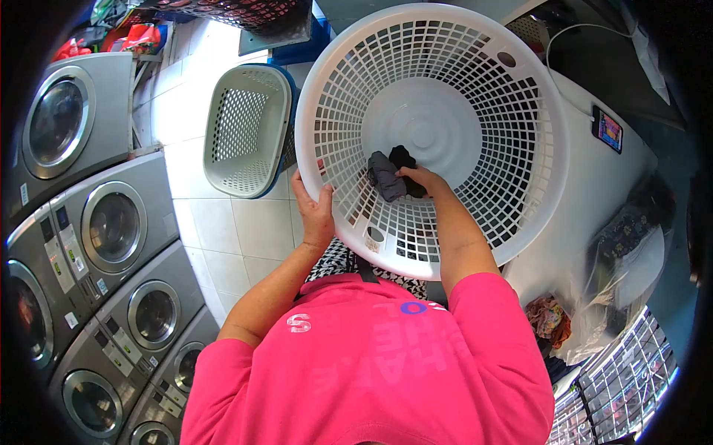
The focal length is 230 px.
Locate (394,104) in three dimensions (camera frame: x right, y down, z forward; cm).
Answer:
(9.8, -32.7, 52.9)

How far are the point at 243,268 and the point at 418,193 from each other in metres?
1.453

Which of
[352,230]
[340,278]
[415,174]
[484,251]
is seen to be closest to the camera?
[484,251]

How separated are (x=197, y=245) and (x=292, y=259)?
1666mm

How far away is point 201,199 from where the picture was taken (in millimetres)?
1340

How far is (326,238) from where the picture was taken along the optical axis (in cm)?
35.0

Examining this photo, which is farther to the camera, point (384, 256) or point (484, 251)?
point (384, 256)

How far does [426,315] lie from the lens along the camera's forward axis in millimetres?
237

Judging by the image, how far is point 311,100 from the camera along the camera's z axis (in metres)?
0.290

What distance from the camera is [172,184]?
4.454 feet

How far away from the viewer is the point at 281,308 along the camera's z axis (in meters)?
0.325

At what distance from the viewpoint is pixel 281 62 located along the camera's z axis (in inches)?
35.10

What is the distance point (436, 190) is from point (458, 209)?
9.3 centimetres

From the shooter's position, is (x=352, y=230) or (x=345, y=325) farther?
(x=352, y=230)

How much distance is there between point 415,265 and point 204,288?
2154 millimetres

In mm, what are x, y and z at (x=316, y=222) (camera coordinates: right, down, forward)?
(-61, -10, 333)

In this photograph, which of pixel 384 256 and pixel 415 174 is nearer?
pixel 384 256

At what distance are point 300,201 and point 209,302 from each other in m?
2.263

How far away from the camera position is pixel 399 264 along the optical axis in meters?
0.381

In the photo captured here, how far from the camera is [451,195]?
1.300 feet

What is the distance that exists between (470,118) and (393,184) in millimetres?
306

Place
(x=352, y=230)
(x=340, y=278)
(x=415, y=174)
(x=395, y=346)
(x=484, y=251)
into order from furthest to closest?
(x=415, y=174), (x=340, y=278), (x=352, y=230), (x=484, y=251), (x=395, y=346)

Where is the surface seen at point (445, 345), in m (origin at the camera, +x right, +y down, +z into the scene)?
(0.089, 0.116, 0.196)
